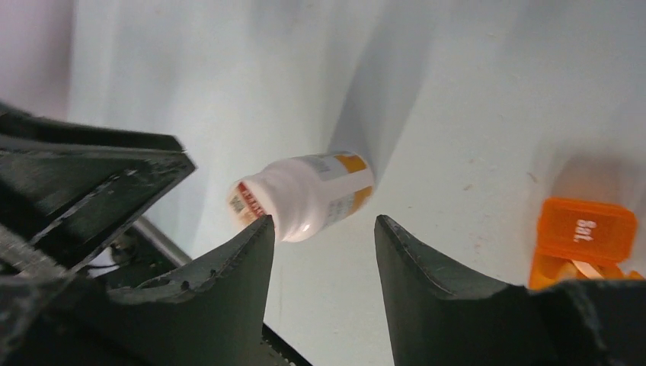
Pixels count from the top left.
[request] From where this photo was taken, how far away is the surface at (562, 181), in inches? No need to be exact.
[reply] Its depth is about 7 inches.
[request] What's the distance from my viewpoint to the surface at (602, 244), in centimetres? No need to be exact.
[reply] Roughly 17 centimetres from the viewpoint.
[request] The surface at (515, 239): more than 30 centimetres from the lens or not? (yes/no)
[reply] no
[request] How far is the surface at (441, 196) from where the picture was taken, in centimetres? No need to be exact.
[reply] It's about 23 centimetres away.
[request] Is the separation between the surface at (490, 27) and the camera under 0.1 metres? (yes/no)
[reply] no
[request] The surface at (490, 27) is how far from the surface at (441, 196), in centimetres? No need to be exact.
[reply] Just about 11 centimetres.
